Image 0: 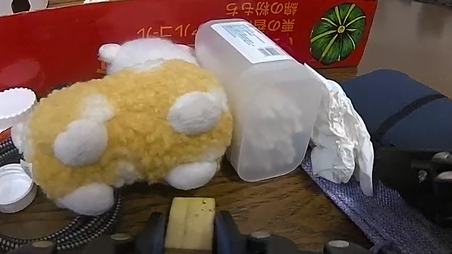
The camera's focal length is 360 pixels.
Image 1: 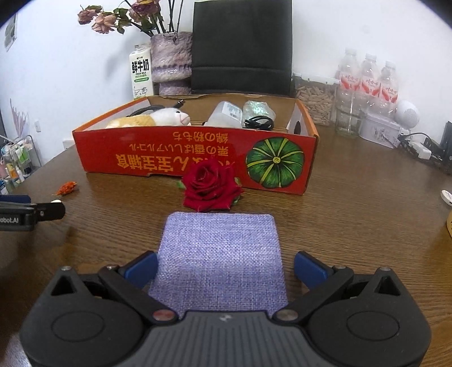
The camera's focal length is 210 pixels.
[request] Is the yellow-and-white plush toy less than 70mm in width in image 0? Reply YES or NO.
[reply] NO
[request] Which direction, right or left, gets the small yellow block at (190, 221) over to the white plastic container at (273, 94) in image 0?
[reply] right
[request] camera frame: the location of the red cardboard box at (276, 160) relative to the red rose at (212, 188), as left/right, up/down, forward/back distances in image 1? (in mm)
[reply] right by 64mm / up by 30mm / forward by 12mm
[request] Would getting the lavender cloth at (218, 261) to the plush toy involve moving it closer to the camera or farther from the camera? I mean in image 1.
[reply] farther
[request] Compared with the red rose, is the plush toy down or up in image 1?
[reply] up
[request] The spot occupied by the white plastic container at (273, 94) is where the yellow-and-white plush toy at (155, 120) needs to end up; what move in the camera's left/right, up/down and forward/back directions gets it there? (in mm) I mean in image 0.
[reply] right by 55mm / up by 13mm / forward by 20mm
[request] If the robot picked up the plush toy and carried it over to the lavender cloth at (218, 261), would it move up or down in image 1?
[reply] down
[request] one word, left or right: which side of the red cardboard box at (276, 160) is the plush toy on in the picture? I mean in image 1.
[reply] left
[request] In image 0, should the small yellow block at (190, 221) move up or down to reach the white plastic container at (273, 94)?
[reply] up
